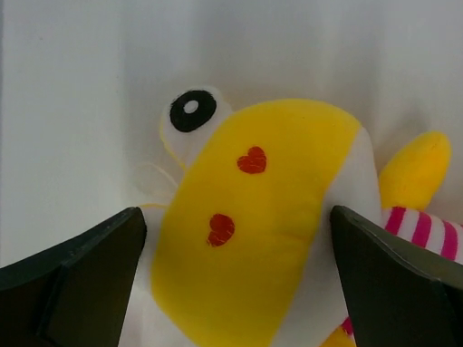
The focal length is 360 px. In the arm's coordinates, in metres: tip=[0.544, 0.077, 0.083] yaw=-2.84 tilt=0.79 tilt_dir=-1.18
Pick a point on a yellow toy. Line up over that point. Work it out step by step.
Yellow toy: at (239, 258)
Spot straight below the gripper: (235, 216)
Error right in the picture ≈ 0.004 m
Error up in the picture ≈ -0.012 m
Picture right, in the arm's axes = (cos(yaw), sin(yaw)) = (cos(-2.84), sin(-2.84)) = (-0.955, -0.297)
Picture up, in the arm's axes = (-sin(yaw), cos(yaw)) = (0.297, -0.955)
Move = error right × picture right + error up × picture up = 0.004 × (-0.955, -0.297) + (-0.012) × (0.297, -0.955) = (-0.007, 0.010) m
Goal = tip + move = (0.544, 0.077) + (-0.007, 0.010) = (0.537, 0.087) m
Distance to move = √((-0.007)² + 0.010²) = 0.012 m
Lined up before moving (within 0.02 m)? 0.012 < 0.02, so yes
